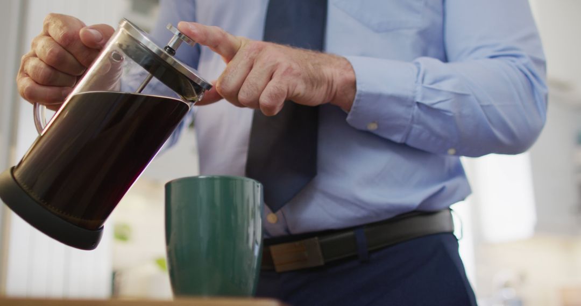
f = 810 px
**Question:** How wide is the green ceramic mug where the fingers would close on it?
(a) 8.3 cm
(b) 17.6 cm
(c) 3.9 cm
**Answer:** (a) 8.3 cm

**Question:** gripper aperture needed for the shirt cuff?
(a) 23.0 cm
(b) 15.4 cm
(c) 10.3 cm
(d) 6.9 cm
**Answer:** (d) 6.9 cm

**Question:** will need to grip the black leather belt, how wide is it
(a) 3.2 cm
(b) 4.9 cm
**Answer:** (a) 3.2 cm

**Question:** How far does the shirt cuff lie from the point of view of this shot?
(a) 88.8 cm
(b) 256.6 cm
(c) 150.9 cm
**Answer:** (a) 88.8 cm

